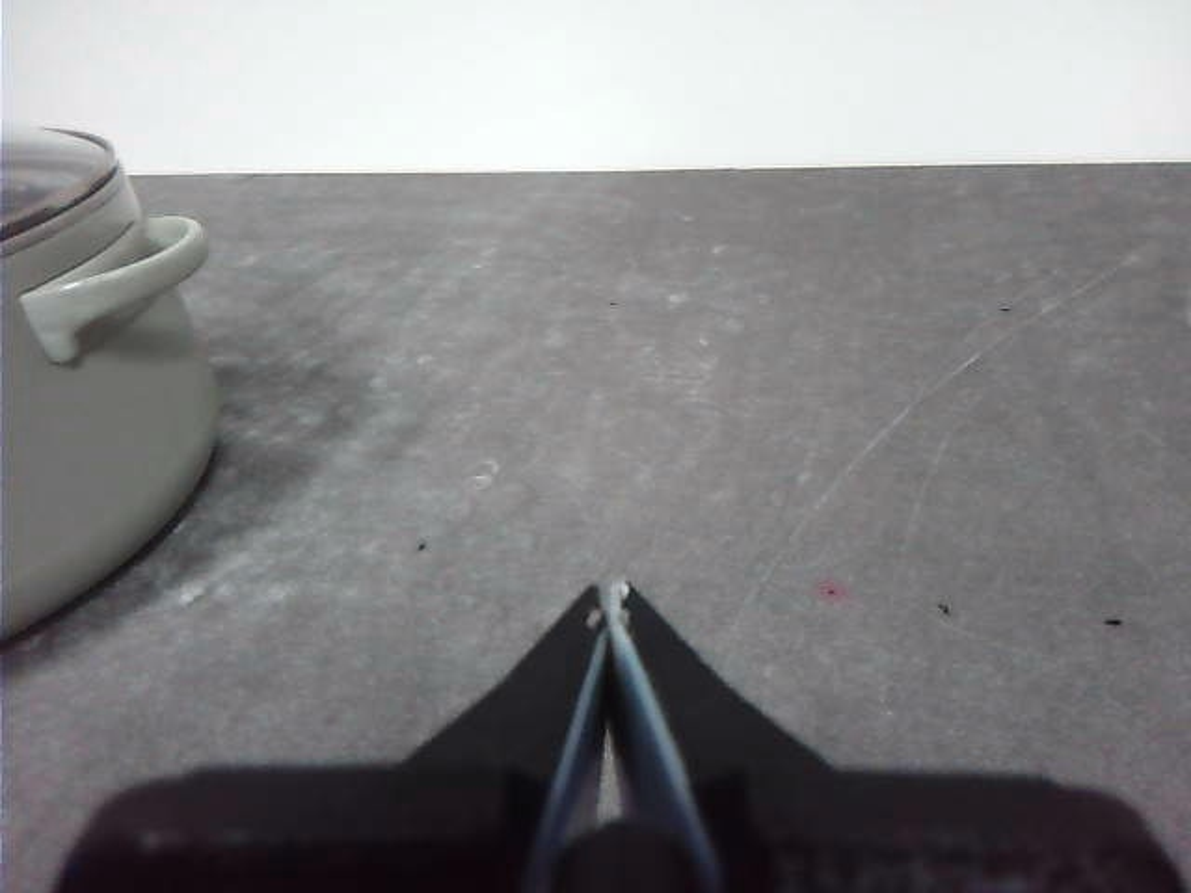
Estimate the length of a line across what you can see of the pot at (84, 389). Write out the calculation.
Physical span: about 17.3 cm
Edges: (109, 144), (109, 577)
Apparent span = 577 - 144 = 433 px
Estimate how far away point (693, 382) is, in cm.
42.6
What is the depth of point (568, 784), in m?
0.088
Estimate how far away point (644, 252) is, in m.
0.582
